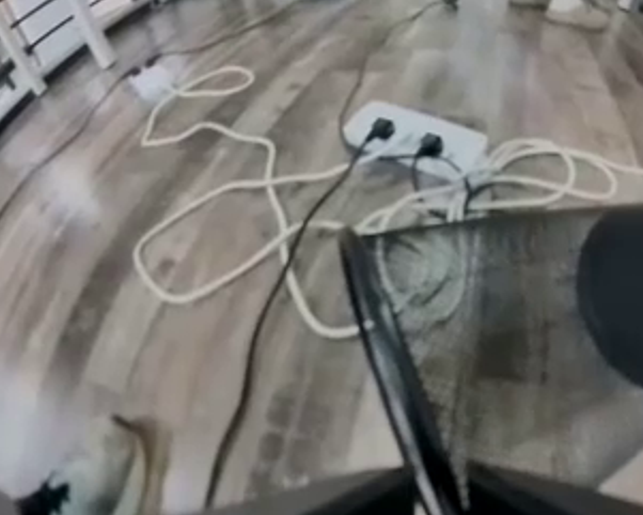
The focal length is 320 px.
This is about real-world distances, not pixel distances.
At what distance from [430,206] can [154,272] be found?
40.9 centimetres

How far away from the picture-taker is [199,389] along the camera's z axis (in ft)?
1.203

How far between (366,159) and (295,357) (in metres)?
0.292

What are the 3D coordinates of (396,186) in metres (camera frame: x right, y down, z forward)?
(0.104, -0.105, 0.463)

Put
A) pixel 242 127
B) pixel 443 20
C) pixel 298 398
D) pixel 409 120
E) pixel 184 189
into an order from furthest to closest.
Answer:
pixel 443 20
pixel 242 127
pixel 184 189
pixel 409 120
pixel 298 398

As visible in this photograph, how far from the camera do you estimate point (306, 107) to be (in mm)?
658

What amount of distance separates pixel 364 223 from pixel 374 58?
566 mm

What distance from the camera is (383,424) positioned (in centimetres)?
28.9

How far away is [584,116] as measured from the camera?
1.627ft

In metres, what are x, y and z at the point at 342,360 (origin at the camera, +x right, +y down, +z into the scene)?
(0.019, 0.110, 0.339)

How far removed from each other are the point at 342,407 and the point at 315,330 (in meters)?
0.094

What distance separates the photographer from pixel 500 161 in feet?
1.478

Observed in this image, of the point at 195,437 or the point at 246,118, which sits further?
the point at 246,118

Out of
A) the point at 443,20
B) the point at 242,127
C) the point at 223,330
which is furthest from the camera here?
the point at 443,20

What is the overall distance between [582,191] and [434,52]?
559 millimetres

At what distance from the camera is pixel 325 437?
298 mm

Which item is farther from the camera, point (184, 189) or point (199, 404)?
point (184, 189)

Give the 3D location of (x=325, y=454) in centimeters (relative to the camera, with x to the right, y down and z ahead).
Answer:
(-0.6, 19.1, 28.8)

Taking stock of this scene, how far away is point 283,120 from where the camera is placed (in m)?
0.646

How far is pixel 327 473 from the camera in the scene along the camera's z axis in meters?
0.276

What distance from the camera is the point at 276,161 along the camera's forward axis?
0.568 metres

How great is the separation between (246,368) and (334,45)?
2.818ft

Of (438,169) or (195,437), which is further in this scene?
(438,169)
